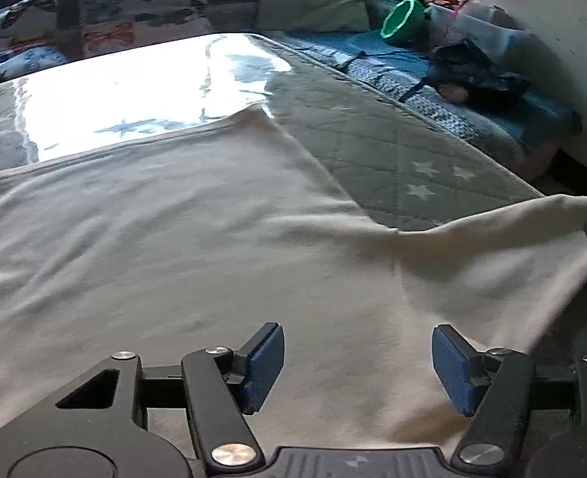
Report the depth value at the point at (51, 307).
Around 19.6 cm.

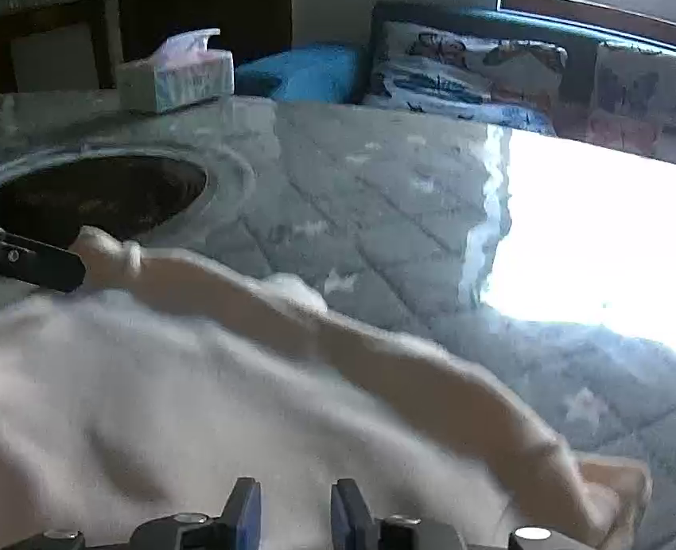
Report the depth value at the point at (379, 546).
Around 9.5 cm.

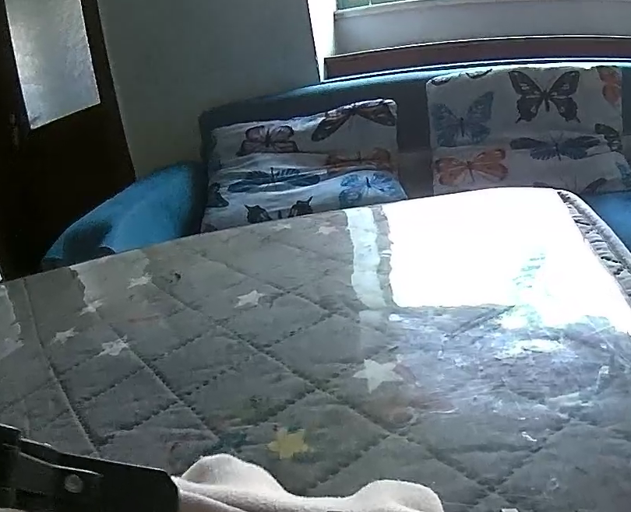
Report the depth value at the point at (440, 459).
Around 20.4 cm.

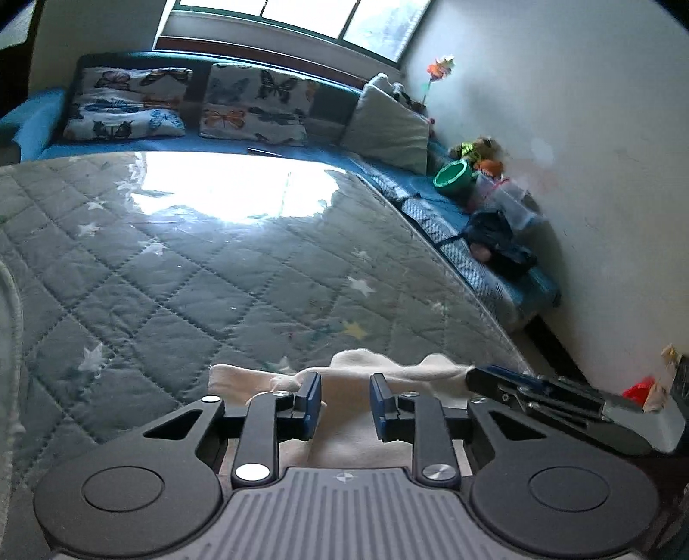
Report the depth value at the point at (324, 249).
Around 32.3 cm.

